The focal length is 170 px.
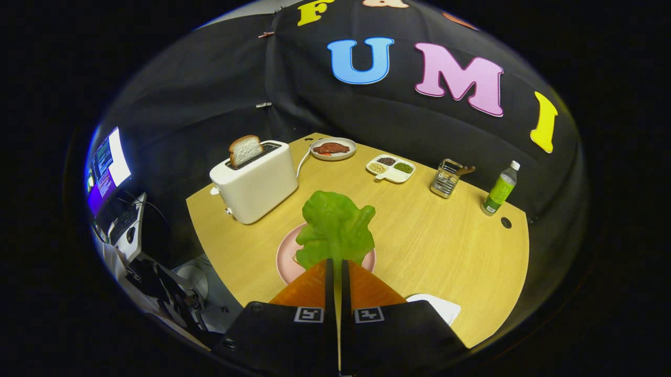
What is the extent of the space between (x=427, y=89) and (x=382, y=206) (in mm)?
516

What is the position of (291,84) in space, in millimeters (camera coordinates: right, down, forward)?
(-282, -743, 773)

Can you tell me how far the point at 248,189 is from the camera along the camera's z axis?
0.338 m

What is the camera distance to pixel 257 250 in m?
0.335

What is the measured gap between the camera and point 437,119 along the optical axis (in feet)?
1.657

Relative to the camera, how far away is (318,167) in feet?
1.949

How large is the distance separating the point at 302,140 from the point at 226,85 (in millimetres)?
644

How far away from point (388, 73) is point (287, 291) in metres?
0.764

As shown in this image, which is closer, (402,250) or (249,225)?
(402,250)

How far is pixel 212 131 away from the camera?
698 millimetres

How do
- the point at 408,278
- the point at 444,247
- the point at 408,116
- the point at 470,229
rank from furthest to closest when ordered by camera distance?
1. the point at 408,116
2. the point at 470,229
3. the point at 444,247
4. the point at 408,278

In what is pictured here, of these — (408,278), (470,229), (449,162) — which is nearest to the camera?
(408,278)

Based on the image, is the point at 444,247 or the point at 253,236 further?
the point at 253,236

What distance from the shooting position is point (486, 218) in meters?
0.379

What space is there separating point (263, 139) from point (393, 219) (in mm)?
985

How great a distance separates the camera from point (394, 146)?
699 millimetres

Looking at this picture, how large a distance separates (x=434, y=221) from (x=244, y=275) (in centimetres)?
47.5

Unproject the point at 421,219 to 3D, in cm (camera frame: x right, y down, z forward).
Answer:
(20.9, 7.0, 40.5)

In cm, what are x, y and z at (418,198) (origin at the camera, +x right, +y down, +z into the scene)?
(22.8, 1.0, 46.7)

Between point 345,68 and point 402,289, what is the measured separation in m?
0.907

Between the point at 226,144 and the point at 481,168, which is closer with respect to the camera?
the point at 481,168

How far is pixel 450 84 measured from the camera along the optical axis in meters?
0.374

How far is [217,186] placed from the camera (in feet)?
0.971
